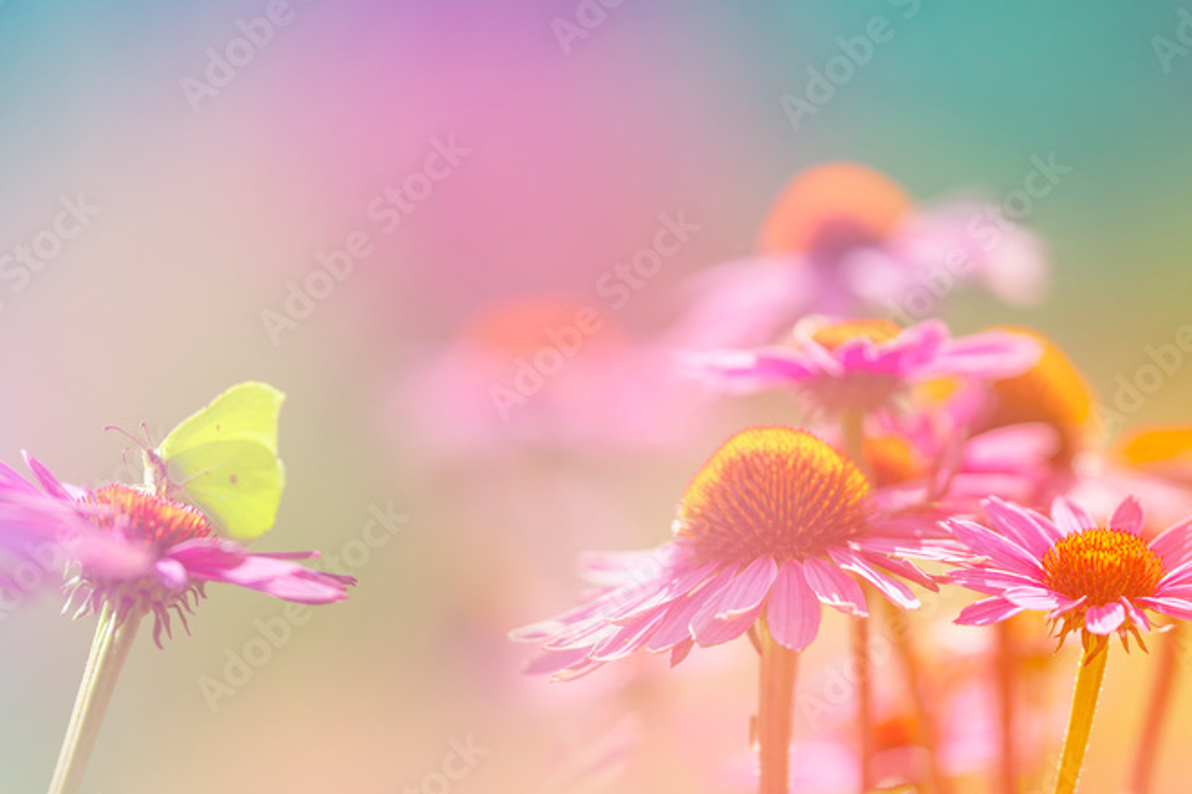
Prompt: How far off is the butterfly wing at (x=230, y=459) from whoever took this picture?
A: 30.5 cm B: 17.5 cm C: 10.0 cm D: 53.3 cm
Response: A

Prompt: Between the surface at (x=232, y=455) and the flower head at (x=745, y=558), how far is it?
A: 20.2 cm B: 10.8 cm C: 71.4 cm D: 38.0 cm
Response: B

Prompt: Which lies at a shorter distance from the camera: the drooping pink petal at (x=985, y=356) or the purple daisy flower at (x=152, y=549)?
A: the drooping pink petal B: the purple daisy flower
Response: B

